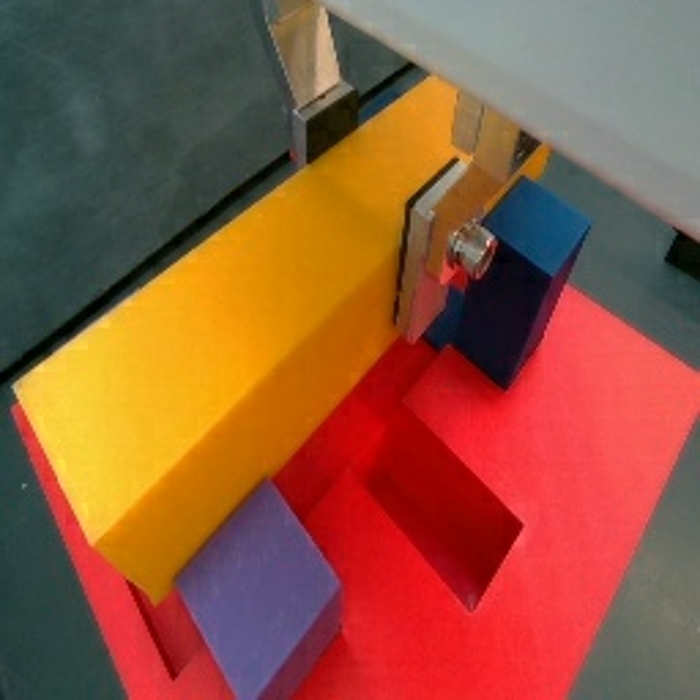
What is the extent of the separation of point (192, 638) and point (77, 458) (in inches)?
3.99

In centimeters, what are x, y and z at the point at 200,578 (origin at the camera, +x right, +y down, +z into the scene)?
(-3.6, 4.3, 10.9)

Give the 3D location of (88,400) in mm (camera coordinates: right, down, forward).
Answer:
(-55, 8, 92)

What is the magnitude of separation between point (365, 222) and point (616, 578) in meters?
0.131

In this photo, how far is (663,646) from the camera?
186 millimetres

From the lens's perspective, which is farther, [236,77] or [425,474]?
[236,77]

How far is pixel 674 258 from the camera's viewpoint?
288 mm

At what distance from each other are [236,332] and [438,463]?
0.119 meters

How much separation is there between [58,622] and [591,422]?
0.260 metres

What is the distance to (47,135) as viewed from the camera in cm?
29.2

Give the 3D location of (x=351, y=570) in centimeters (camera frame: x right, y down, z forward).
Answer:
(0.4, 6.1, 15.9)

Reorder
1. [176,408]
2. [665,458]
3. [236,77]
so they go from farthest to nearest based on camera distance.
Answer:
[236,77]
[665,458]
[176,408]

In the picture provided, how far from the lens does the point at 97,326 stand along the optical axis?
10.1 cm

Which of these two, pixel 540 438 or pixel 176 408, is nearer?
pixel 176 408

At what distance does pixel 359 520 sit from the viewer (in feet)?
0.551

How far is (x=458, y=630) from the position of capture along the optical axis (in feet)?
0.483

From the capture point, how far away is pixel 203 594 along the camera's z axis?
107mm

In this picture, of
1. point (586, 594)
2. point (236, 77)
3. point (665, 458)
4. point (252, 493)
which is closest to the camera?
point (252, 493)

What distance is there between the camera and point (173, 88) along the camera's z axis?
0.330 metres

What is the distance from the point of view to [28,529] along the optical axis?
23.4 cm

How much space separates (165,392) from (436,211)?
0.231 ft

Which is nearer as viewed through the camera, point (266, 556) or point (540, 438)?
point (266, 556)

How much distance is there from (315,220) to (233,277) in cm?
2.6
